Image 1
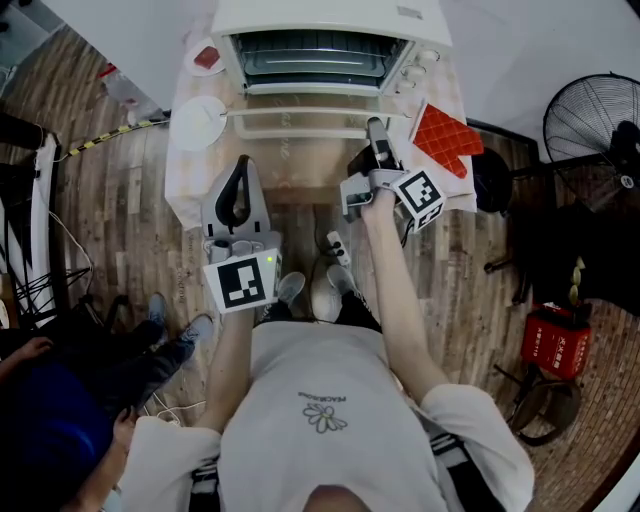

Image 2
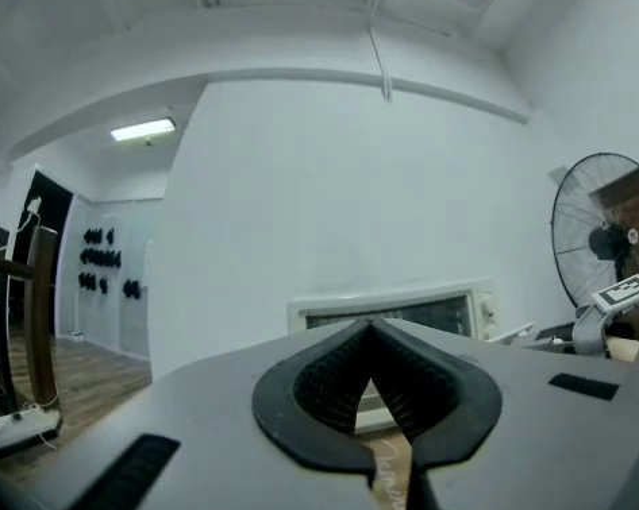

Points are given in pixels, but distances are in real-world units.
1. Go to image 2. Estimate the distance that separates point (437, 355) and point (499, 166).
1320 millimeters
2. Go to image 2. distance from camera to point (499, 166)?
805 millimeters
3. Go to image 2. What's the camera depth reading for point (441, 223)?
753 millimeters
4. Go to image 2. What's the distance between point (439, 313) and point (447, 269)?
462 millimeters
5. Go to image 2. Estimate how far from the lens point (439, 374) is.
62 millimeters
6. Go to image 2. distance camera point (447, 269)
721 millimeters
